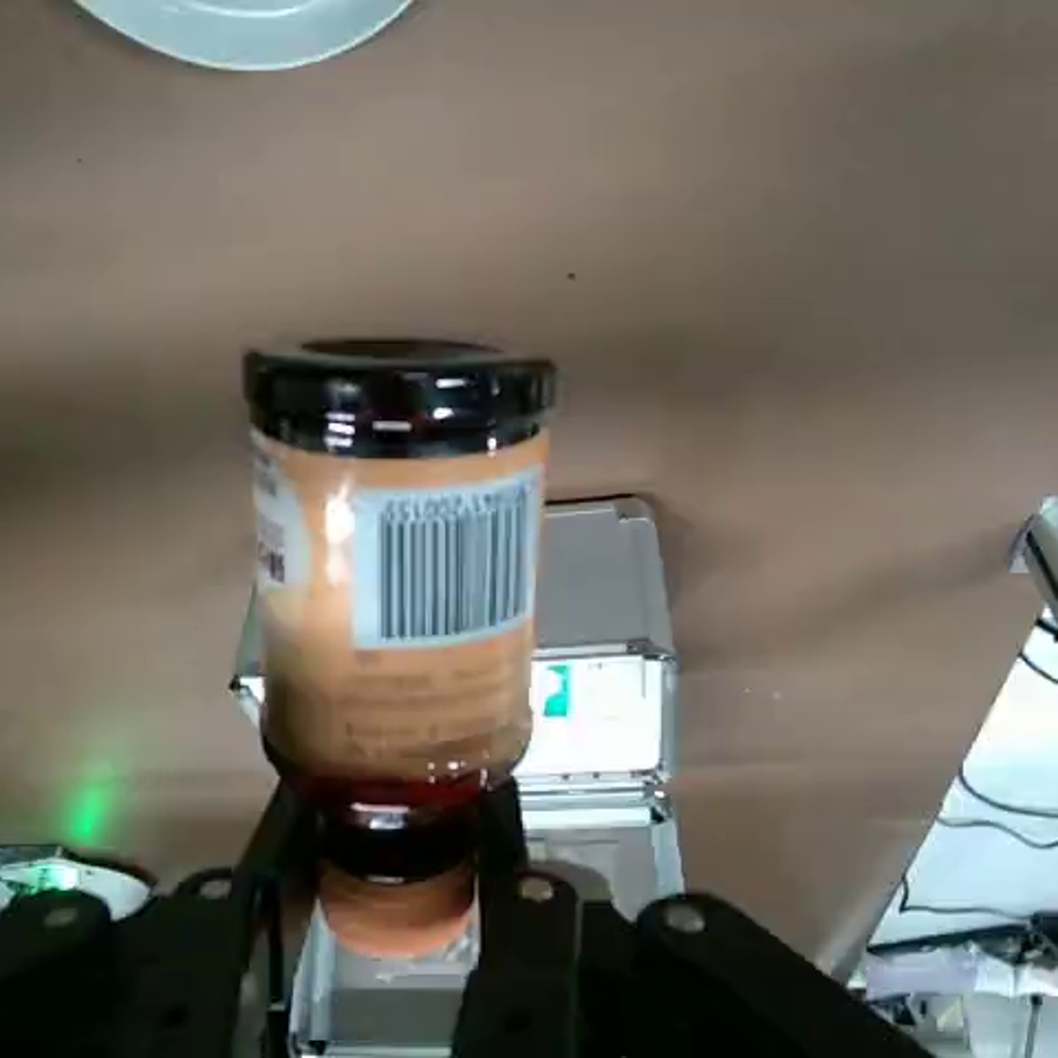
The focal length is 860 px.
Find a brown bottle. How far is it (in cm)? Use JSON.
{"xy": [395, 450], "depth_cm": 10.7}
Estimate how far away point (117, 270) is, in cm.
41.9
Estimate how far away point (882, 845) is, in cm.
93.5
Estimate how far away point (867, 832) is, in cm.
90.6
